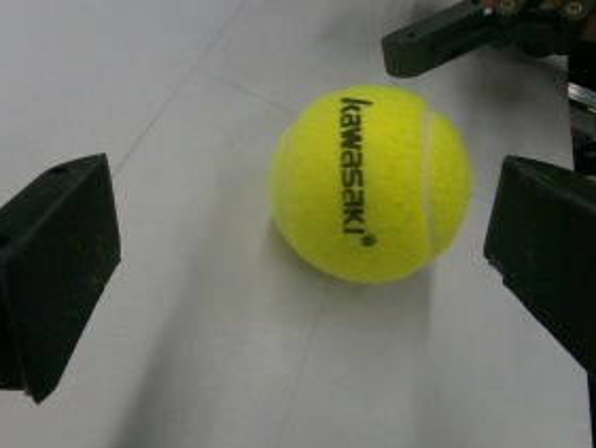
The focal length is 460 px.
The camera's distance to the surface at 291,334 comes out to 16.2 cm.
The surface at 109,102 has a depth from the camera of 19.1 cm.
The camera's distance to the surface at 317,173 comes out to 13.6 cm.
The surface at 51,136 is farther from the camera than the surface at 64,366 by 9.5 cm.
